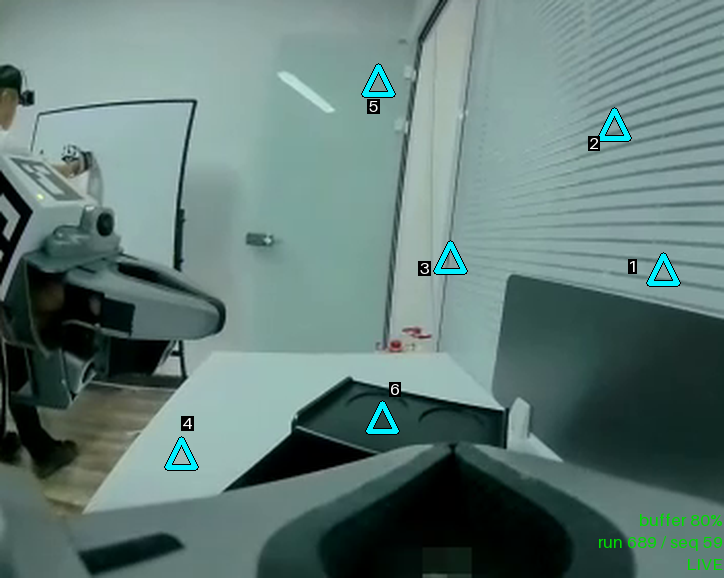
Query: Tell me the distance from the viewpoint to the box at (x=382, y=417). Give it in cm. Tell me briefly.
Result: The depth of the box at (x=382, y=417) is 37.8 centimeters.
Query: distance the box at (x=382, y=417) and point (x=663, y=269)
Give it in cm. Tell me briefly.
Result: The distance from the box at (x=382, y=417) to point (x=663, y=269) is 38.4 centimeters.
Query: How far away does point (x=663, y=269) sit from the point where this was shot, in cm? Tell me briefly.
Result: From the viewpoint of this photo, point (x=663, y=269) is 23.4 centimeters away.
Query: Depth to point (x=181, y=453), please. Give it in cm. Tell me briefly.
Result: From the viewpoint of this photo, point (x=181, y=453) is 37.8 centimeters away.
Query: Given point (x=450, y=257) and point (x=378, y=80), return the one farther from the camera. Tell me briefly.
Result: Given point (x=450, y=257) and point (x=378, y=80), the farther one from the lens is point (x=378, y=80).
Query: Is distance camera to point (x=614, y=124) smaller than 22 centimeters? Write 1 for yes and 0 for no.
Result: 0
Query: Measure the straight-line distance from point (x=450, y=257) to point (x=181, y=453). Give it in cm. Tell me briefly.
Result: Point (x=181, y=453) lies at a distance from point (x=450, y=257) of about 76.1 centimeters.
